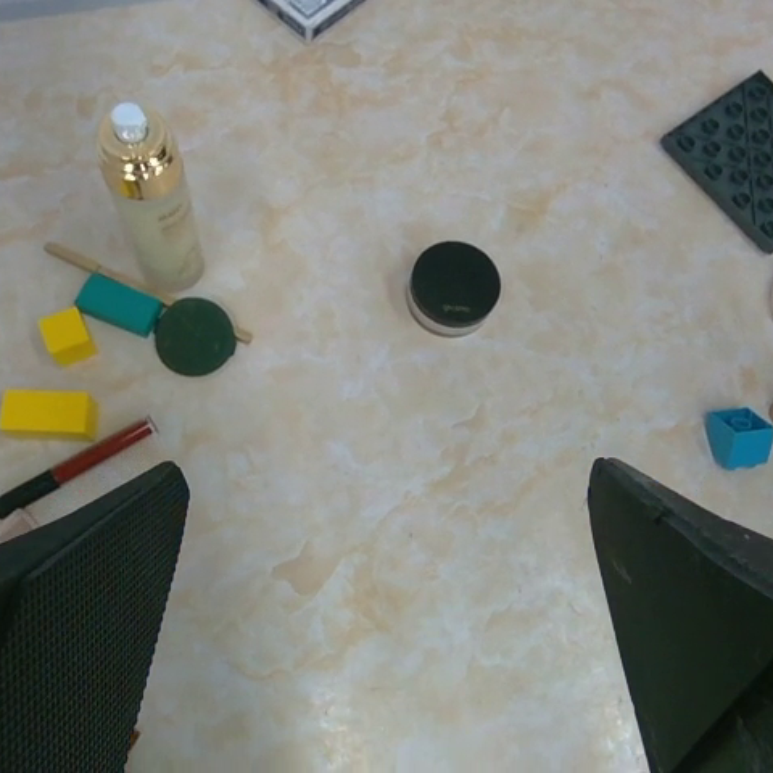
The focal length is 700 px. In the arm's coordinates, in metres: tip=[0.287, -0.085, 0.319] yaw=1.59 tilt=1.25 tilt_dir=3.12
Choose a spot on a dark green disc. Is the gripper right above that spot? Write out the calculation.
Dark green disc: pixel (192, 334)
Where the gripper would land: (328, 597)
Offset right in the picture: about -0.096 m
Offset up in the picture: about 0.164 m
Picture right, in the arm's axes = (cos(yaw), sin(yaw)) = (cos(1.59), sin(1.59)) = (-0.019, 1.000)
Picture up, in the arm's axes = (-sin(yaw), cos(yaw)) = (-1.000, -0.019)
Move = offset right * picture right + offset up * picture up = -0.096 * (-0.019, 1.000) + 0.164 * (-1.000, -0.019) = (-0.162, -0.099) m
New position = tip + move = (0.287, -0.085) + (-0.162, -0.099) = (0.125, -0.184) m
Length of the move = sqrt((-0.162)^2 + (-0.099)^2) = 0.190 m
Lined up (within 0.02 m)? 0.190 >= 0.02, so no
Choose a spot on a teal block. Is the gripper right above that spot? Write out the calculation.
Teal block: pixel (111, 301)
Where the gripper would land: (328, 597)
Offset right in the picture: about -0.149 m
Offset up in the picture: about 0.181 m
Picture right, in the arm's axes = (cos(yaw), sin(yaw)) = (cos(1.59), sin(1.59)) = (-0.019, 1.000)
Picture up, in the arm's axes = (-sin(yaw), cos(yaw)) = (-1.000, -0.019)
Move = offset right * picture right + offset up * picture up = -0.149 * (-0.019, 1.000) + 0.181 * (-1.000, -0.019) = (-0.178, -0.152) m
New position = tip + move = (0.287, -0.085) + (-0.178, -0.152) = (0.109, -0.237) m
Length of the move = sqrt((-0.178)^2 + (-0.152)^2) = 0.234 m
Lined up (within 0.02 m)? 0.234 >= 0.02, so no
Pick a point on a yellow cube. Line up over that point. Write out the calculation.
Yellow cube: pixel (70, 345)
Where the gripper would land: (328, 597)
Offset right in the picture: about -0.166 m
Offset up in the picture: about 0.145 m
Picture right, in the arm's axes = (cos(yaw), sin(yaw)) = (cos(1.59), sin(1.59)) = (-0.019, 1.000)
Picture up, in the arm's axes = (-sin(yaw), cos(yaw)) = (-1.000, -0.019)
Move = offset right * picture right + offset up * picture up = -0.166 * (-0.019, 1.000) + 0.145 * (-1.000, -0.019) = (-0.142, -0.169) m
New position = tip + move = (0.287, -0.085) + (-0.142, -0.169) = (0.145, -0.254) m
Length of the move = sqrt((-0.142)^2 + (-0.169)^2) = 0.221 m
Lined up already (within 0.02 m)? 0.221 >= 0.02, so no
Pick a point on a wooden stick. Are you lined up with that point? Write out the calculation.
Wooden stick: pixel (60, 250)
Where the gripper would land: (328, 597)
Offset right in the picture: about -0.190 m
Offset up in the picture: about 0.222 m
Picture right, in the arm's axes = (cos(yaw), sin(yaw)) = (cos(1.59), sin(1.59)) = (-0.019, 1.000)
Picture up, in the arm's axes = (-sin(yaw), cos(yaw)) = (-1.000, -0.019)
Move = offset right * picture right + offset up * picture up = -0.190 * (-0.019, 1.000) + 0.222 * (-1.000, -0.019) = (-0.218, -0.194) m
New position = tip + move = (0.287, -0.085) + (-0.218, -0.194) = (0.069, -0.279) m
Length of the move = sqrt((-0.218)^2 + (-0.194)^2) = 0.292 m
Lined up (within 0.02 m)? 0.292 >= 0.02, so no
